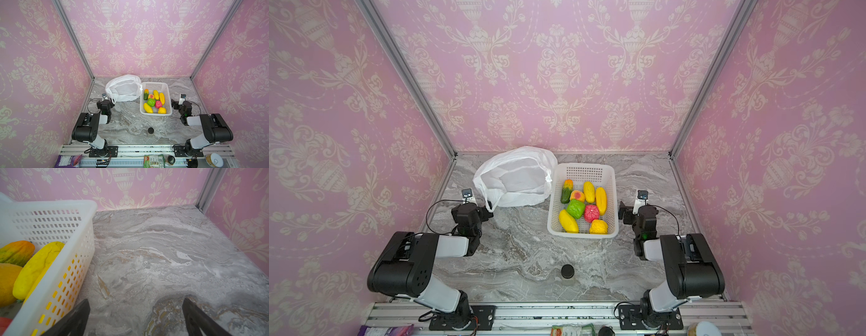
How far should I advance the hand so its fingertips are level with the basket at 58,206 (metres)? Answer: about 0.161 metres
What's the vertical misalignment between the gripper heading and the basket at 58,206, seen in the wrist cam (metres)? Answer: up: 0.075 metres
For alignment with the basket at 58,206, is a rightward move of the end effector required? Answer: no
